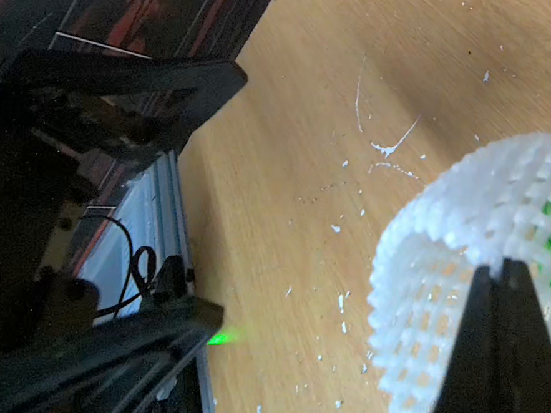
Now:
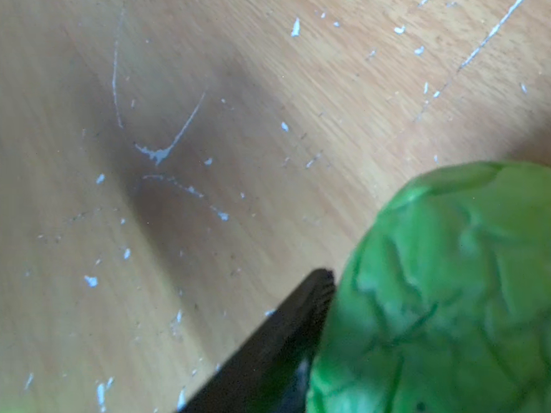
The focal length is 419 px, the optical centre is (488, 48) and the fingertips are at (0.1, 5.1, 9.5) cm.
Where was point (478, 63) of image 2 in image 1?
out of view
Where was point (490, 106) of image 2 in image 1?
out of view
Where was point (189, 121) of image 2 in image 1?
[409, 131]
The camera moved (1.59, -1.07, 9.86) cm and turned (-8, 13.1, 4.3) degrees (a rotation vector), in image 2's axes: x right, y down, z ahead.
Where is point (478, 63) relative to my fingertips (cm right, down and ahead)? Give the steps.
In image 1: out of view, so can't triangulate
Depth by eye: about 14.0 cm
Right of the camera = (x - centre x) * depth / focal length = (478 - 488) * 14.0 / 419 = -0.3 cm
Down from the camera = (y - centre y) * depth / focal length = (63 - 48) * 14.0 / 419 = 0.5 cm
From the fingertips = (right, down, depth) - fingertips = (-0.3, 0.5, 14.0) - (0.1, 5.1, 9.5) = (-0.4, -4.6, 4.5) cm
Would the fingertips close on that exact spot? no
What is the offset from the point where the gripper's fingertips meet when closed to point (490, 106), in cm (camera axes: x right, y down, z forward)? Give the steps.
In image 1: out of view, so can't triangulate
Depth by eye: about 13.5 cm
Right of the camera = (x - centre x) * depth / focal length = (490 - 488) * 13.5 / 419 = 0.1 cm
Down from the camera = (y - centre y) * depth / focal length = (106 - 48) * 13.5 / 419 = 1.9 cm
From the fingertips = (right, down, depth) - fingertips = (0.1, 1.9, 13.5) - (0.1, 5.1, 9.5) = (0.0, -3.2, 4.0) cm
Would the fingertips close on that exact spot? no
